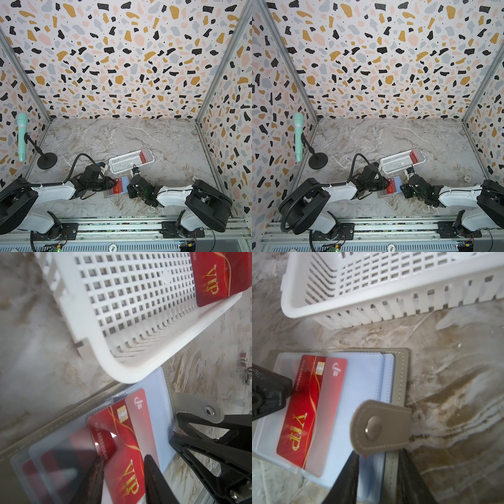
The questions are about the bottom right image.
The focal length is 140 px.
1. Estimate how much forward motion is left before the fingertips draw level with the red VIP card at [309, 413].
32 mm more.
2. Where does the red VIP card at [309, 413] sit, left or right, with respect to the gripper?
Left for the red VIP card at [309, 413].
